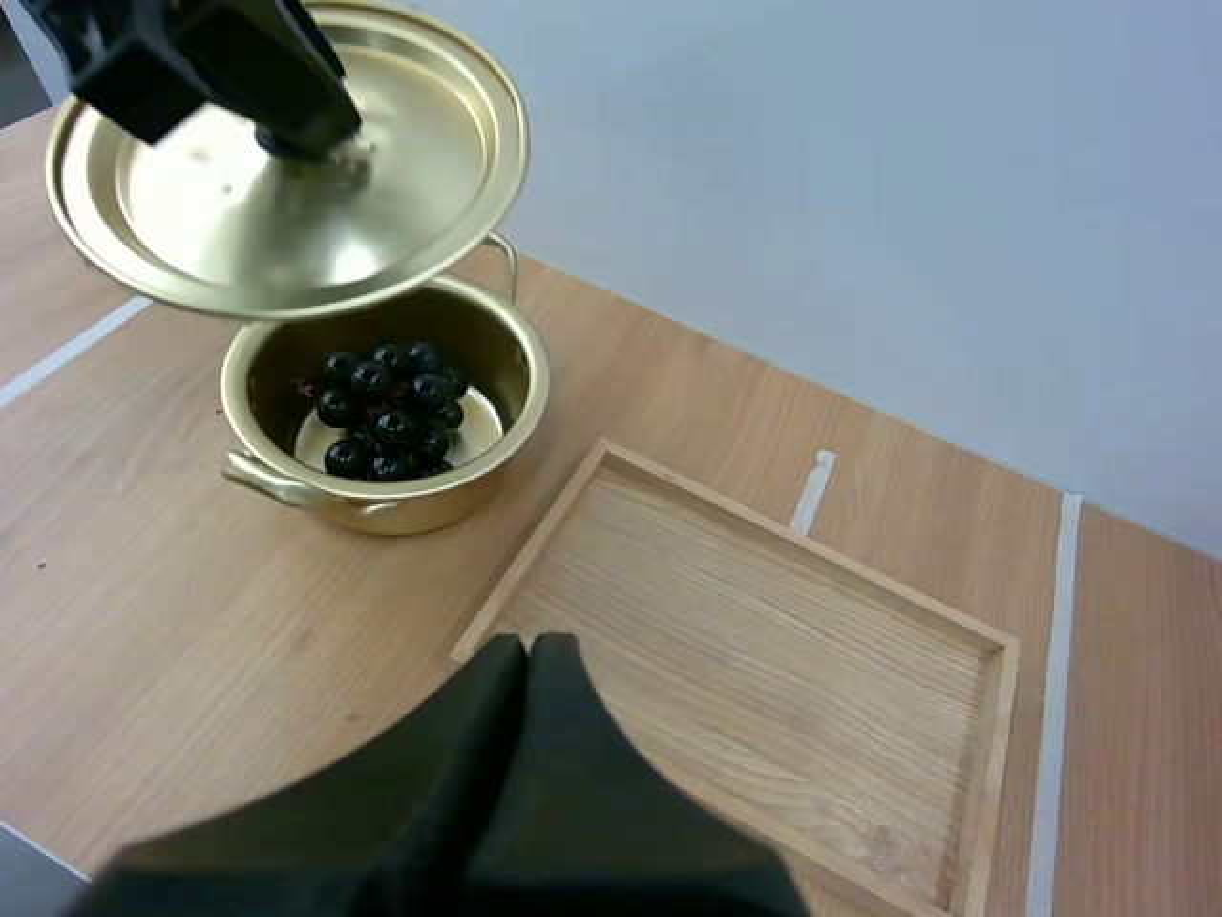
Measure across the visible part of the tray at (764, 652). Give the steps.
Real span: about 25.7 cm
Edge pixels: (512, 568), (997, 805)
Span in the image = sqrt((997 - 512)^2 + (805 - 568)^2) = 540 px
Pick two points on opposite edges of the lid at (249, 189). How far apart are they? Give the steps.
Real span: about 16.3 cm
Edge pixels: (87, 257), (510, 82)
Span in the image = sqrt((510 - 87)^2 + (257 - 82)^2) = 458 px
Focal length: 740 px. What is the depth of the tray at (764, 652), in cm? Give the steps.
Distance = focal length * real span / span in the image = 740 * 25.7 / 540 = 35.2 cm
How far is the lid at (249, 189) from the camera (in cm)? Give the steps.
Distance = focal length * real span / span in the image = 740 * 16.3 / 458 = 26.3 cm
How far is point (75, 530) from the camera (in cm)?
38.0
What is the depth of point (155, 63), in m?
0.16
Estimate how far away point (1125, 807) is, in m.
0.37
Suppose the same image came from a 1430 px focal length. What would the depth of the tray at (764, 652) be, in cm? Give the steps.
Distance = focal length * real span / span in the image = 1430 * 25.7 / 540 = 68.1 cm
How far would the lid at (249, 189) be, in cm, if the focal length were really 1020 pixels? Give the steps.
Distance = focal length * real span / span in the image = 1020 * 16.3 / 458 = 36.3 cm
